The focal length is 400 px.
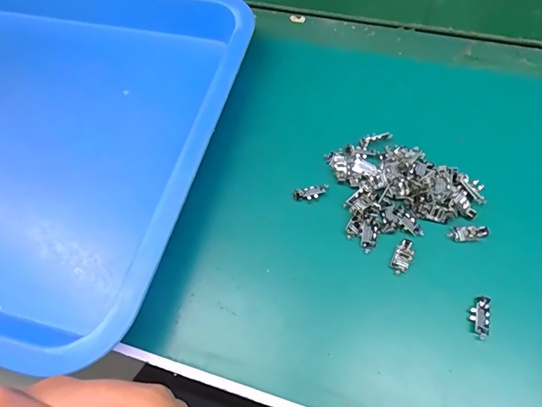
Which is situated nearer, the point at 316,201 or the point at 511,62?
the point at 316,201

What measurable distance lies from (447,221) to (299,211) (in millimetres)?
107

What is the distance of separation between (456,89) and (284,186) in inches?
6.99

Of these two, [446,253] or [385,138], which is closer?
[446,253]

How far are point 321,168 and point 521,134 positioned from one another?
0.546ft

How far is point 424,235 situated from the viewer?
284 mm

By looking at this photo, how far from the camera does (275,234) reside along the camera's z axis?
0.293m

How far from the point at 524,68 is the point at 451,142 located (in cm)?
11.1

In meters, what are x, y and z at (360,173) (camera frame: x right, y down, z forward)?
(0.069, -0.023, 0.309)

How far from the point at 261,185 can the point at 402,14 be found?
0.793 ft

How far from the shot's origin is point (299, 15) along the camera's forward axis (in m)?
0.411

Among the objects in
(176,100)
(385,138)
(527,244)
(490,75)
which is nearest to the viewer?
(527,244)

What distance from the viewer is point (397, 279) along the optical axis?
11.15 inches

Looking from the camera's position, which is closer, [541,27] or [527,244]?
[527,244]

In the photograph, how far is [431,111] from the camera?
336 millimetres

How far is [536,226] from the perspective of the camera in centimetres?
28.3

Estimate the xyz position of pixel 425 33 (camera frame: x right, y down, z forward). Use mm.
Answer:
(150, -164, 389)

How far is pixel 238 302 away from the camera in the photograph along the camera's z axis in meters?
0.278

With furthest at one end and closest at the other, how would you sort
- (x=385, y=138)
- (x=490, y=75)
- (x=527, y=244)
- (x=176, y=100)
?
(x=176, y=100), (x=490, y=75), (x=385, y=138), (x=527, y=244)

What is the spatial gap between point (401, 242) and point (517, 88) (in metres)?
0.186

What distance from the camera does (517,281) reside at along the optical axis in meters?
0.272

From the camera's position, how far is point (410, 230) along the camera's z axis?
0.939 feet

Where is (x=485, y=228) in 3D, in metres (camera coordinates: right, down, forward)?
(0.150, 0.017, 0.281)
